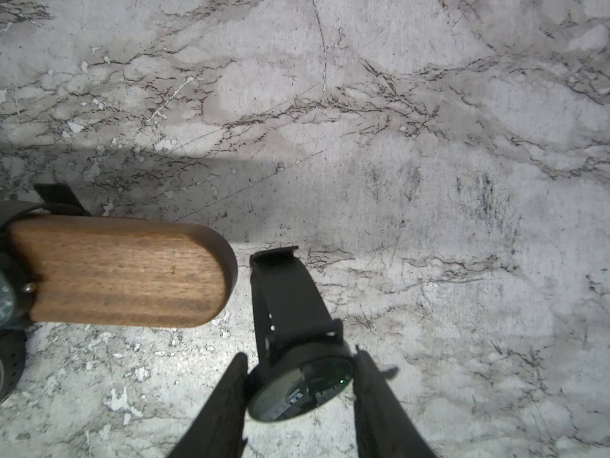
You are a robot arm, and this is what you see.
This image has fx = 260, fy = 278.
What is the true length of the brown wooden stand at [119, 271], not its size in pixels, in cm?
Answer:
It measures roughly 9.8 cm.
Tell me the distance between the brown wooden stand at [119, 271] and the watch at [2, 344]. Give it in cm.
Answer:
Around 15.2 cm, point to point.
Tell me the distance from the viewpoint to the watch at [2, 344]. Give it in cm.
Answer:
The watch at [2, 344] sits about 18.4 cm away.
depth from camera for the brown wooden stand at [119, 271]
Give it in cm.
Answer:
It's about 12.5 cm away.
